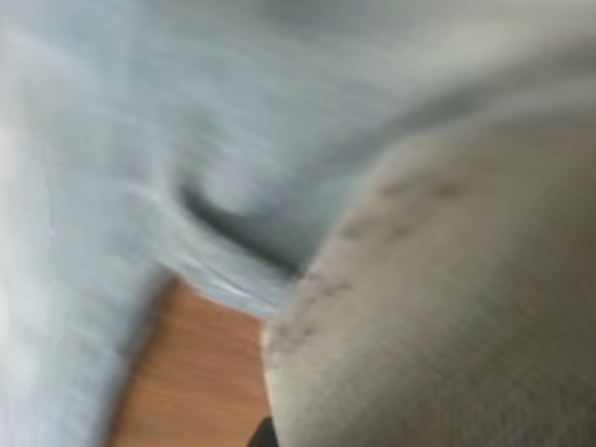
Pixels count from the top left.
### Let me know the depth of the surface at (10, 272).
27.4 cm

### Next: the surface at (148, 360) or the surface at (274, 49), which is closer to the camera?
The surface at (274, 49)

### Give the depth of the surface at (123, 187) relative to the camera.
23.3 cm

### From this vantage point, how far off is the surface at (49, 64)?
23.8 cm

